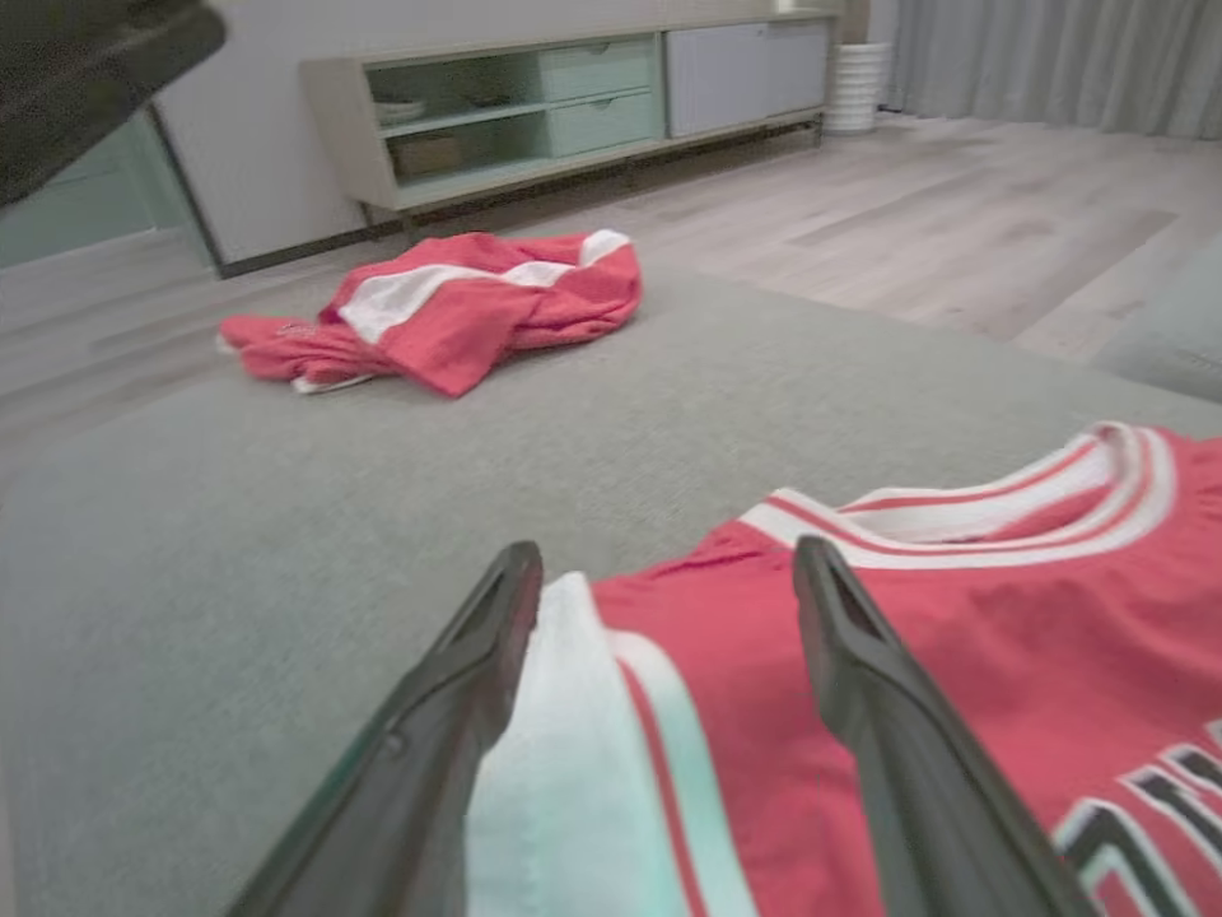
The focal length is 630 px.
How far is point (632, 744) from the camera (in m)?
0.140
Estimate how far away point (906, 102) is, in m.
3.326
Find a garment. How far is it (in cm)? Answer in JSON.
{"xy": [479, 297], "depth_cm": 34.6}
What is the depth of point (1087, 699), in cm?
15.2
